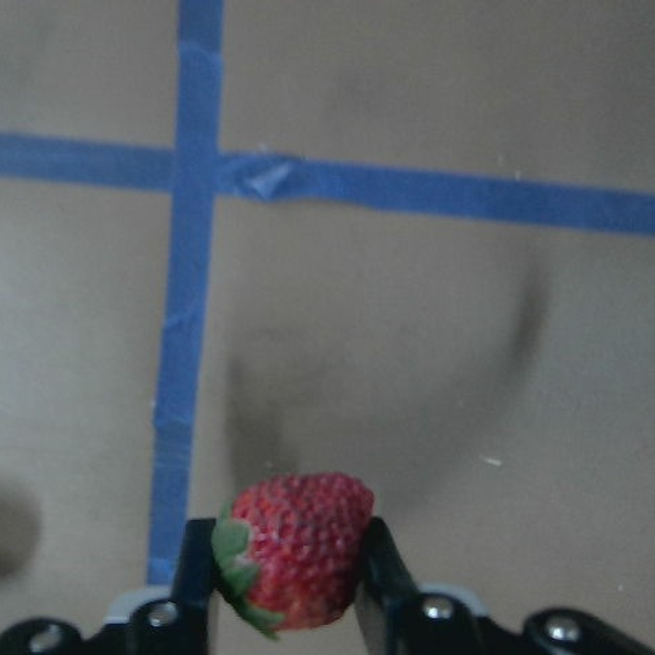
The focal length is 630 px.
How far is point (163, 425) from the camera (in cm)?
16.5
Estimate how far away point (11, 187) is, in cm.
15.1
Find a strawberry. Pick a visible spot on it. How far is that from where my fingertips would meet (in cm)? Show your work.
Where the fingertips would meet: pixel (283, 558), depth ~ 16.0 cm
Strawberry: pixel (285, 542), depth ~ 12.4 cm
Ahead = object depth - fingertip depth = 12.4 - 16.0 = -3.6 cm
Right of the fingertips ~ -0.2 cm
Down from the fingertips ~ -1.6 cm
Straight-line distance = sqrt(ahead**2 + right**2 + down**2) = sqrt((-3.6)**2 + (-0.2)**2 + (-1.6)**2) = 3.9 cm
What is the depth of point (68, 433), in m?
0.165
